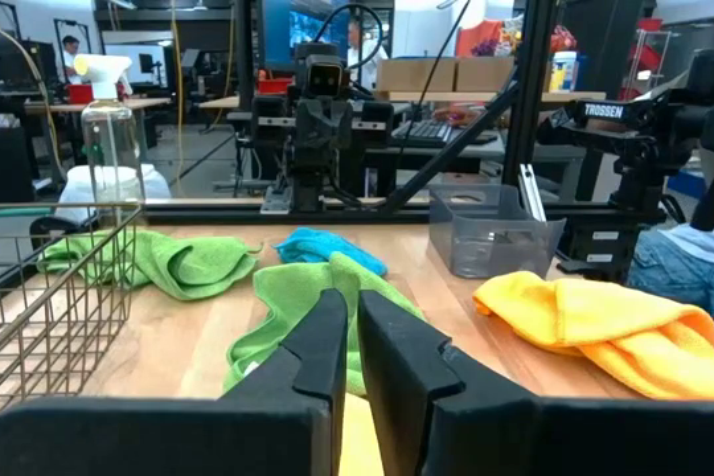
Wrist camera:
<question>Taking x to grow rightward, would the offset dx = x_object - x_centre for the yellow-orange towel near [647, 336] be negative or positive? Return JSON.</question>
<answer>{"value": "positive"}</answer>
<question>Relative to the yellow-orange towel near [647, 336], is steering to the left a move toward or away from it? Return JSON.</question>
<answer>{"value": "away from"}</answer>
